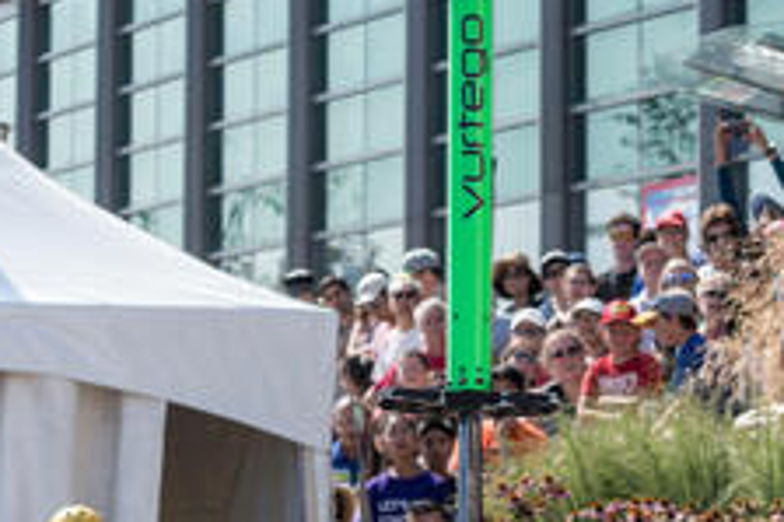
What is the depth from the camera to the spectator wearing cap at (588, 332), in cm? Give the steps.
Opposite edges: (588, 298), (588, 359)
Real size parallel to the image plane ≈ 28.2 cm
Size in pixels = 359 - 298 = 61 px
Focal length ≈ 3380 px
Distance from the camera = focal length * real size / size in pixels = 3380 * 28.2 / 61 = 1562.6 cm
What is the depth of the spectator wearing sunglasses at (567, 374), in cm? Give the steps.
Opposite edges: (560, 326), (573, 412)
Real size parallel to the image plane ≈ 38.4 cm
Size in pixels = sqrt((573 - 560)^2 + (412 - 326)^2) = 87 px
Distance from the camera = focal length * real size / size in pixels = 3380 * 38.4 / 87 = 1491.9 cm
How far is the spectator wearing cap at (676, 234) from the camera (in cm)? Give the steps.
Opposite edges: (676, 209), (690, 264)
Real size parallel to the image plane ≈ 28.6 cm
Size in pixels = sqrt((690 - 676)^2 + (264 - 209)^2) = 57 px
Distance from the camera = focal length * real size / size in pixels = 3380 * 28.6 / 57 = 1695.9 cm
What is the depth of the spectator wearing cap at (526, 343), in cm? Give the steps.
Opposite edges: (532, 308), (528, 386)
Real size parallel to the image plane ≈ 36.1 cm
Size in pixels = sqrt((532 - 528)^2 + (386 - 308)^2) = 78 px
Distance from the camera = focal length * real size / size in pixels = 3380 * 36.1 / 78 = 1564.3 cm
